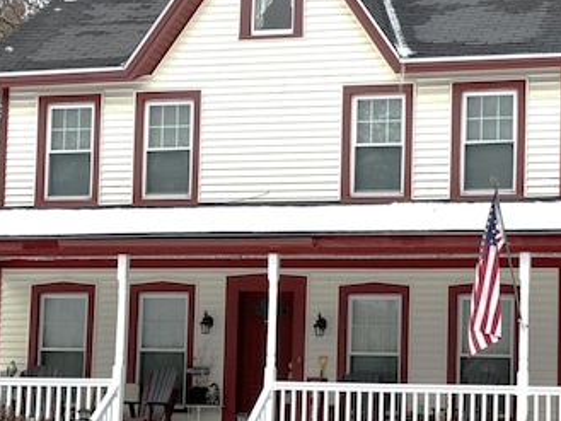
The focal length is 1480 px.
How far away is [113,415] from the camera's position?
708 inches

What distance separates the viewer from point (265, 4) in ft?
67.0

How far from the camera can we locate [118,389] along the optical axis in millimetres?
17933

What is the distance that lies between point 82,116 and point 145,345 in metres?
3.39

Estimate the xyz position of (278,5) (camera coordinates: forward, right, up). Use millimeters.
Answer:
(20370, -19, 2785)

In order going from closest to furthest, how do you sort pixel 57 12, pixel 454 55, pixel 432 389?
pixel 432 389
pixel 454 55
pixel 57 12

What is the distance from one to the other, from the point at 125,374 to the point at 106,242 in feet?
7.54

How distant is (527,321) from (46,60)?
8.30 m

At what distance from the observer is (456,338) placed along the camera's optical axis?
18.9 m

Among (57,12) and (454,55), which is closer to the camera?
(454,55)

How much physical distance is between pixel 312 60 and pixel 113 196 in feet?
11.2

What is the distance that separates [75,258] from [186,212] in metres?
1.58

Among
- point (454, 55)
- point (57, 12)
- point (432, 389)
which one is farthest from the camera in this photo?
point (57, 12)

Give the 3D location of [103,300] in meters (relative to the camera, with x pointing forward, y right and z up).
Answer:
(20.77, -2.46, -1.26)

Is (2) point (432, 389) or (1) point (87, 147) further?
(1) point (87, 147)

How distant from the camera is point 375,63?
19.8 metres

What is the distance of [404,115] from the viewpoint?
19.5 m

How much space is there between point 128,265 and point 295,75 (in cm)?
345

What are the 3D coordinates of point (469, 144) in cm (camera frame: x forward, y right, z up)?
(1922, 246, 87)

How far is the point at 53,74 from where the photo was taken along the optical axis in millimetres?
20938

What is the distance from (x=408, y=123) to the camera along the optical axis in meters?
19.5

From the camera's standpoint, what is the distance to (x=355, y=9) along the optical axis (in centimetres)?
1961
